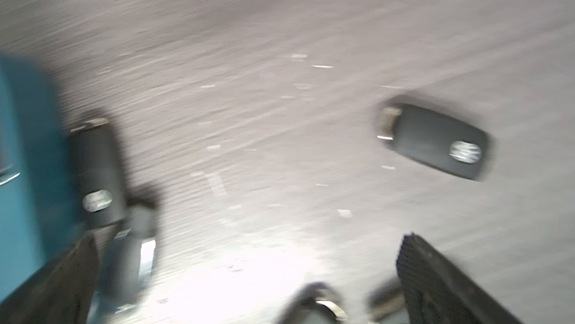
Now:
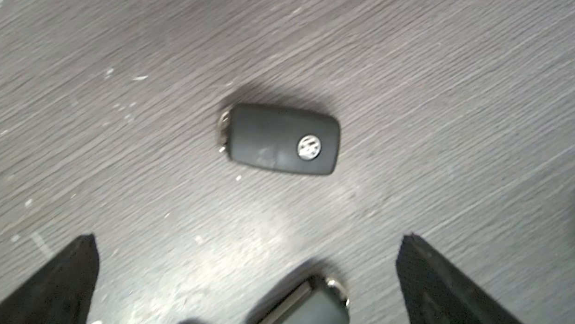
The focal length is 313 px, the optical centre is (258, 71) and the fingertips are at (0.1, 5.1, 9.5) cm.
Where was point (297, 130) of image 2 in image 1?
[455, 135]
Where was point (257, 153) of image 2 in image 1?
[419, 147]
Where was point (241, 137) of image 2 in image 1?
[407, 131]
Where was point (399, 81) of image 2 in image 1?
[544, 115]
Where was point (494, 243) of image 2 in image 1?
out of view
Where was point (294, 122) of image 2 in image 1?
[454, 128]
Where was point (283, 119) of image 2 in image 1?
[444, 124]
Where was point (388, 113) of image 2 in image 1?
[529, 141]
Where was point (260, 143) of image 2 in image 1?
[422, 139]
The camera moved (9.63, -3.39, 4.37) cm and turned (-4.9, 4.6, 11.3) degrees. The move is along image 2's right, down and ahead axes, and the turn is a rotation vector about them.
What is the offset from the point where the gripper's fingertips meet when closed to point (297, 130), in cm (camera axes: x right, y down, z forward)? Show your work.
Same point in image 1: (455, 135)
Lens distortion: small
With the camera's turn undone = (455, 135) rotated by (4.9, -4.6, -11.3) degrees = (426, 70)
Parallax in x = 426 - 297 = 129 px
Pixels from centre = 426 - 258 = 168 px
Depth = (focal length × move right - pixels from centre × move ahead) / parallax = (313 × 9.63 - 168 × 4.37) / 129 = (3014.19 - 734.16) / 129 = 2280.03 / 129 = 17.7 cm
Right of the camera ≈ 2.2 cm
Down from the camera ≈ 3.1 cm
Offset = (right, down, depth) - fingertips = (2.2, 3.1, 17.7) - (0.1, 5.1, 9.5) = (2.1, -2.0, 8.2) cm
Between the fingers? no
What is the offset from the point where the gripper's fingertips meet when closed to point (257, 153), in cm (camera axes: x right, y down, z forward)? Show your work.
Same point in image 1: (419, 147)
Lens distortion: small
With the camera's turn undone = (419, 147) rotated by (4.9, -4.6, -11.3) degrees = (395, 88)
Parallax in x = 395 - 257 = 138 px
Pixels from centre = 395 - 258 = 137 px
Depth = (focal length × move right - pixels from centre × move ahead) / parallax = (313 × 9.63 - 137 × 4.37) / 138 = (3014.19 - 598.69) / 138 = 2415.5 / 138 = 17.5 cm
Right of the camera ≈ 0.0 cm
Down from the camera ≈ 4.3 cm
Offset = (right, down, depth) - fingertips = (0.0, 4.3, 17.5) - (0.1, 5.1, 9.5) = (-0.1, -0.8, 8.0) cm
Between the fingers? no
